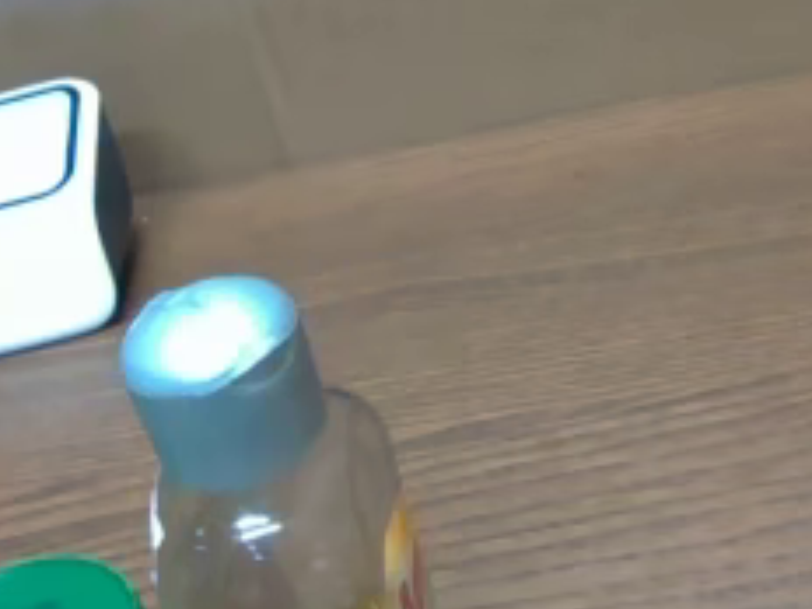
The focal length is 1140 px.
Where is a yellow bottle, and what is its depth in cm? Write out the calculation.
Location: (295, 579)
Endpoints: (158, 593), (409, 514)
Span in the image = √((409 − 158)² + (593 − 514)²) = 263 px
True span ≈ 4.6 cm
Distance = focal length × true span / span in the image = 1140 × 4.6 / 263 = 19.9 cm
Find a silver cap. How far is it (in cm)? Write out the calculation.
Location: (218, 358)
Endpoints: (191, 284), (255, 484)
Span in the image = √((255 − 191)² + (484 − 284)²) = 210 px
True span ≈ 3.5 cm
Distance = focal length × true span / span in the image = 1140 × 3.5 / 210 = 19.0 cm
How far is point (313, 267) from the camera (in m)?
0.544
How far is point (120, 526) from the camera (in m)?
0.404
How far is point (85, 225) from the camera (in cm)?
51.7
